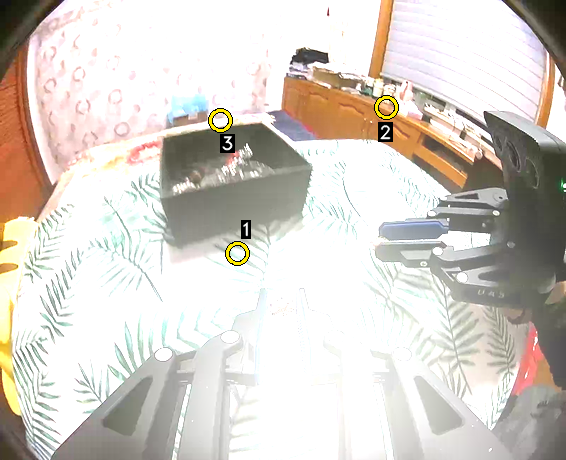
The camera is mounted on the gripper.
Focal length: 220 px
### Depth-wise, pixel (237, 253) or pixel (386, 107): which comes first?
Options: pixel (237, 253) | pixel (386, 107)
pixel (237, 253)

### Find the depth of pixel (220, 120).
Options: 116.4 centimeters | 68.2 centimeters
116.4 centimeters

